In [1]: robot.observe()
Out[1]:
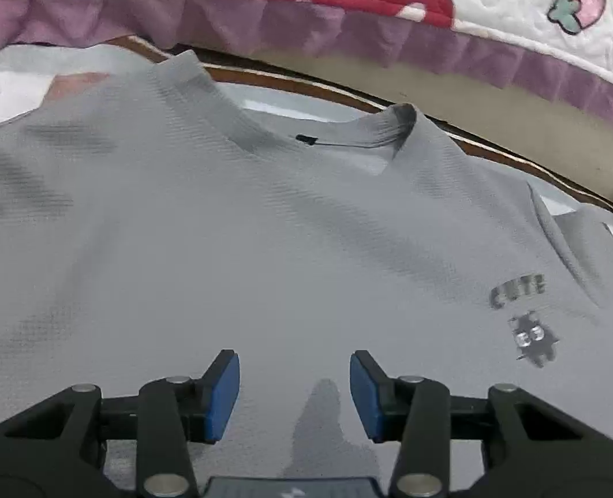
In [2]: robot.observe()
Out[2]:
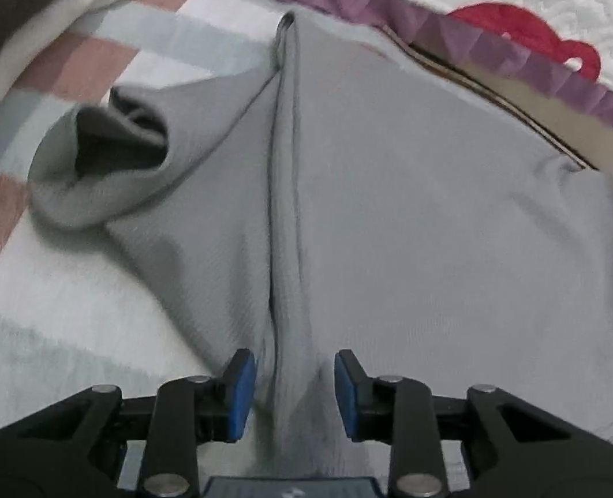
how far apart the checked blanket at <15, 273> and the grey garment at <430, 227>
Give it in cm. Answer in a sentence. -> The distance is about 21.6 centimetres.
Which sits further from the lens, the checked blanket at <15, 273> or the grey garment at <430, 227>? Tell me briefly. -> The grey garment, I'd say.
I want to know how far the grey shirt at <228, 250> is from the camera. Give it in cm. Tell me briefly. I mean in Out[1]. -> Depth: 21.8 centimetres.
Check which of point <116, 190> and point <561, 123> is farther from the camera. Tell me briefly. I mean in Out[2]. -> Point <561, 123>, by depth.
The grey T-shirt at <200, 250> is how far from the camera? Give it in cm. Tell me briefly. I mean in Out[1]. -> Approximately 21.1 centimetres.
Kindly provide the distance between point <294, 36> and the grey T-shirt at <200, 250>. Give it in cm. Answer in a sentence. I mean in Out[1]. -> It comes to 20.3 centimetres.
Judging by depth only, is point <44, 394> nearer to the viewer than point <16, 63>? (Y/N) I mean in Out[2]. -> Y.
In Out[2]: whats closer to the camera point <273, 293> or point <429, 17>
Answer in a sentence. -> Point <273, 293> is closer to the camera.
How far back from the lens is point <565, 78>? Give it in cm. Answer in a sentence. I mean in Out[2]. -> The camera is 40.7 centimetres from point <565, 78>.
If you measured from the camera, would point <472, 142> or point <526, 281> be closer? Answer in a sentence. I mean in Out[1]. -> That's point <526, 281>.
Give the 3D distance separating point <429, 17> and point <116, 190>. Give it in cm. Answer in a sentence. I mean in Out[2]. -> The distance is about 37.6 centimetres.
